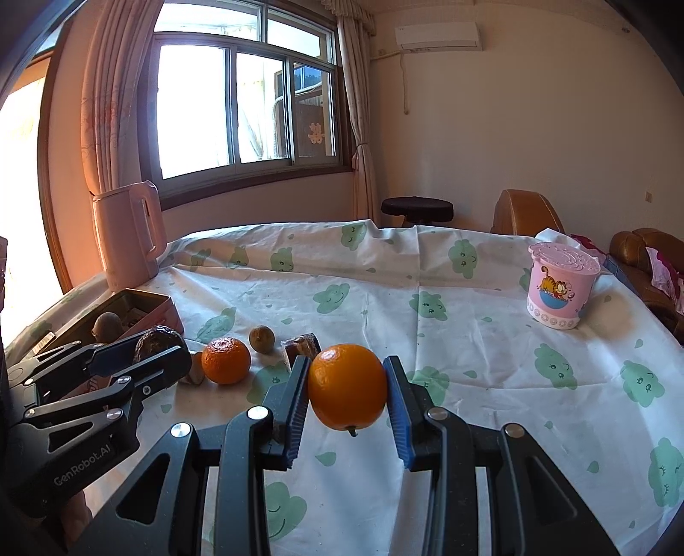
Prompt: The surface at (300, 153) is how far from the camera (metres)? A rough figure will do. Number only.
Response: 1.8

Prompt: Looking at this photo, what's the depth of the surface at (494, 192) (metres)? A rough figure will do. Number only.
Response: 1.9

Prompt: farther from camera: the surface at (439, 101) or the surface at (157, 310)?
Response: surface at (439, 101)

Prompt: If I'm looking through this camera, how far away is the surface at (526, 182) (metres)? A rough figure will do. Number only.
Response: 1.7

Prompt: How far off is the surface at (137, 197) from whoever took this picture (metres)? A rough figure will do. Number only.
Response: 0.4

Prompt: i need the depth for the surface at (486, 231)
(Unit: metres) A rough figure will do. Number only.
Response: 2.1

